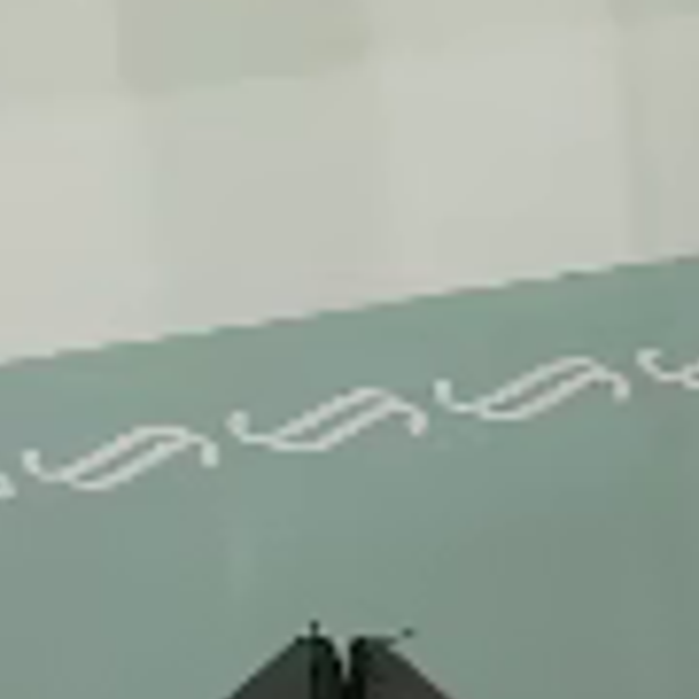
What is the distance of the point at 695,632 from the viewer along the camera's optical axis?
0.324m

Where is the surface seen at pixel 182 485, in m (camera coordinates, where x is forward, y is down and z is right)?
(0.316, 0.023, -0.028)

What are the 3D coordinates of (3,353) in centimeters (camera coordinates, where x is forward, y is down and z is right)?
(31.1, 0.1, -5.7)

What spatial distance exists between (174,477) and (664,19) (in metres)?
0.111

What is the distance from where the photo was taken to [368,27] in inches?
11.98

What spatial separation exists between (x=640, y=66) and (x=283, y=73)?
0.058 meters

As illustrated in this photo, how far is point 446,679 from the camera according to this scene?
0.322 m

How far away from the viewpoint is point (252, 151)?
0.307 metres

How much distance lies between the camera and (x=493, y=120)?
0.308 meters

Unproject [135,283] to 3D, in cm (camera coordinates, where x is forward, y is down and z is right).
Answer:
(31.0, -1.1, -3.5)

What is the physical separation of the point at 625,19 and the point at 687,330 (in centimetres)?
5.3

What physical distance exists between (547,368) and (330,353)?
0.037 metres

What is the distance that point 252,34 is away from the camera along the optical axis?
0.304 m

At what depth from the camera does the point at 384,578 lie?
32.0 centimetres

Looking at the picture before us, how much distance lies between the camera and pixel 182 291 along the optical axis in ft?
1.018

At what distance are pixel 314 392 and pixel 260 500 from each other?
2.1 centimetres

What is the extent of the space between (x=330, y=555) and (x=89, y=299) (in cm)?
6.0

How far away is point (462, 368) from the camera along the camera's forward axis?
1.032 ft
